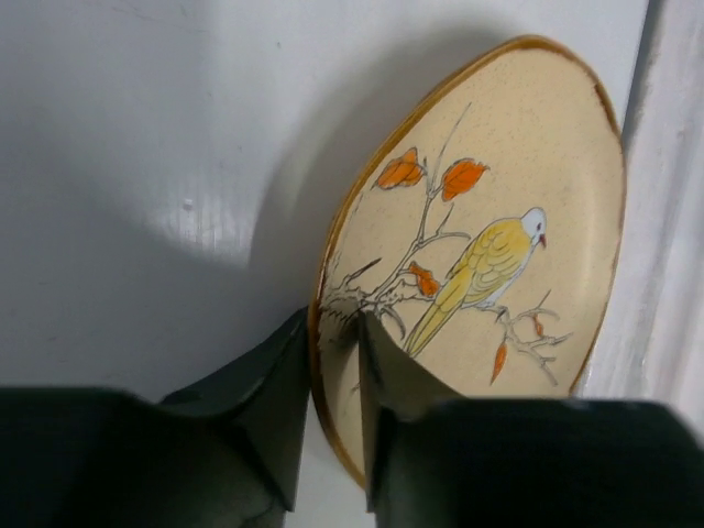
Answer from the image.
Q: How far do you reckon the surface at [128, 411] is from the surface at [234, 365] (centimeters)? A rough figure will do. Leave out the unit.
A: 6
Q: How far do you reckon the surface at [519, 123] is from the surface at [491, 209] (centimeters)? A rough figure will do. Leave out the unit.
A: 4
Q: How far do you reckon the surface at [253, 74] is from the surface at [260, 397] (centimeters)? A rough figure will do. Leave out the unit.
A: 9
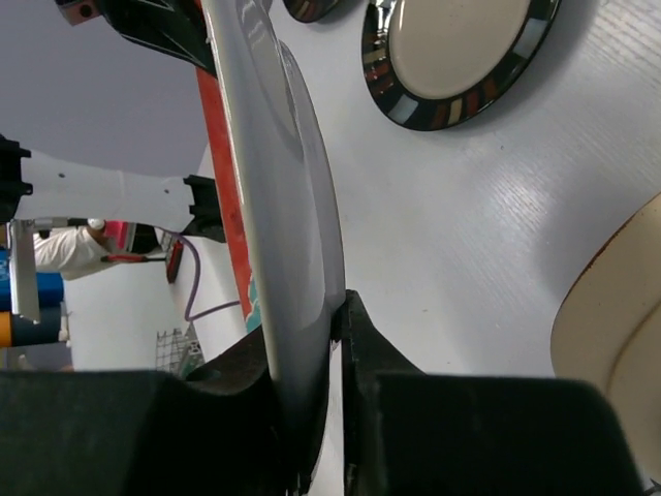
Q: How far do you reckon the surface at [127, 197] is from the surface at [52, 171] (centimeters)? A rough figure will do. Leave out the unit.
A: 8
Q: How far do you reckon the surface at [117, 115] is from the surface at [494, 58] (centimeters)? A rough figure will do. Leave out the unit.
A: 68
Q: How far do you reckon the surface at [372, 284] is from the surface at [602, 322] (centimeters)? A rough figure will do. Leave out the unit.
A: 33
